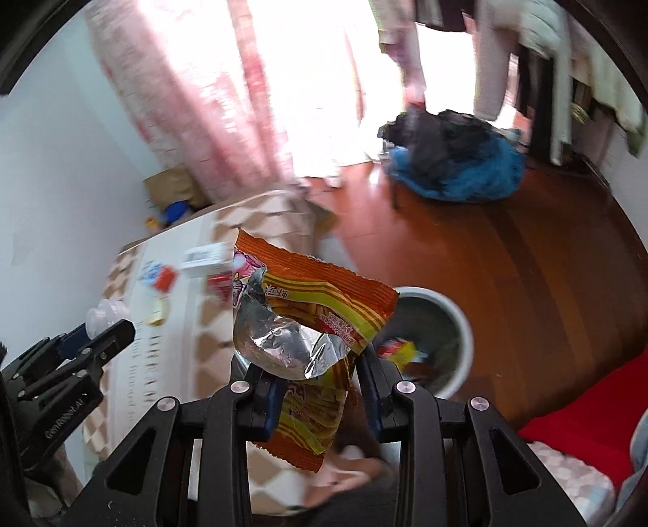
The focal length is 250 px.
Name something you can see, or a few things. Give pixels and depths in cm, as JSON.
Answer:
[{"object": "white round trash bin", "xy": [465, 324], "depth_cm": 43.1}]

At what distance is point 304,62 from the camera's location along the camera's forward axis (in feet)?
2.123

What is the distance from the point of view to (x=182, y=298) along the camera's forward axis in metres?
0.413

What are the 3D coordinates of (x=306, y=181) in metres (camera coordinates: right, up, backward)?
(-0.075, 0.464, -1.168)

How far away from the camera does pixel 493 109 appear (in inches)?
22.30

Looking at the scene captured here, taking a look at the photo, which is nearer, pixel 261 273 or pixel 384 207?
pixel 261 273

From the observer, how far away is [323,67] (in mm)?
711

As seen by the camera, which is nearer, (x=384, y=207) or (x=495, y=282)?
(x=495, y=282)

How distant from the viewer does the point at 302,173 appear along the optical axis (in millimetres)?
1102

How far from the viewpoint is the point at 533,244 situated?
0.742 meters

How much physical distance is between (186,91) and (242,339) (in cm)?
99.1

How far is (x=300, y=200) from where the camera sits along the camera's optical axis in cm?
54.6

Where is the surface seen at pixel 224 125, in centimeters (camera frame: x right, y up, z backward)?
(-37.9, 58.5, -78.9)

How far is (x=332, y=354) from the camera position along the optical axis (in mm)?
85

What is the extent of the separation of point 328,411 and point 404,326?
1.832 ft

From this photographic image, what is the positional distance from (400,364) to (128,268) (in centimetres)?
77.1

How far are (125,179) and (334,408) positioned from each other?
54.38 inches

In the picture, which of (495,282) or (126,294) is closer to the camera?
(126,294)
